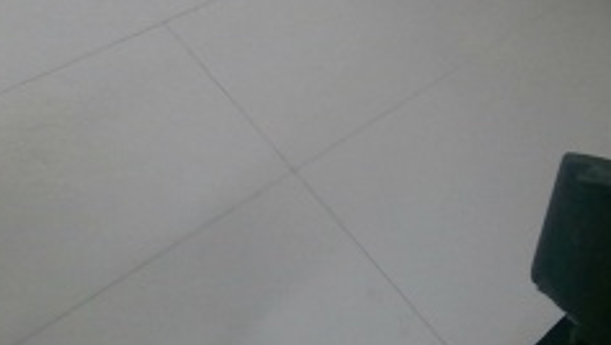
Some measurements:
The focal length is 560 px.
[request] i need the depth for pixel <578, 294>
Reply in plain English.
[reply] The camera is separated from pixel <578, 294> by 81 mm.
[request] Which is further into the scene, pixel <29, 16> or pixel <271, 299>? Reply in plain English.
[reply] Looking at pixel <29, 16> and pixel <271, 299>, the one further back is pixel <29, 16>.
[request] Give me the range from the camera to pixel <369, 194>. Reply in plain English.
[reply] The z-distance from the camera to pixel <369, 194> is 235 mm.
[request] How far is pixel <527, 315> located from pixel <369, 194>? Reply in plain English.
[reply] The real-world distance between pixel <527, 315> and pixel <369, 194> is approximately 76 mm.
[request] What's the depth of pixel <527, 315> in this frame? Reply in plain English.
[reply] The estimated depth of pixel <527, 315> from the camera is 225 mm.
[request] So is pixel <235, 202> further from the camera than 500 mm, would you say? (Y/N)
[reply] N
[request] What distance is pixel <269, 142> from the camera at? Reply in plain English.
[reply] Pixel <269, 142> lies at roughly 235 mm from the camera.
